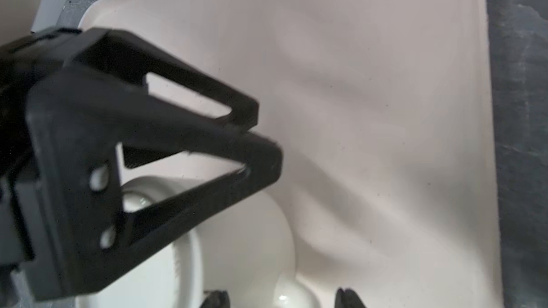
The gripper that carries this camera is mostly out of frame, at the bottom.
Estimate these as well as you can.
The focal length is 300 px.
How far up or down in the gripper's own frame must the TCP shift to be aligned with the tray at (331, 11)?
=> It's 6.5cm up in the gripper's frame.
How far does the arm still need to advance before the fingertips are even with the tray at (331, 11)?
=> Roughly 14.4cm ahead of the tips.
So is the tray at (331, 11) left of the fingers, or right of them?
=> Looks like right.
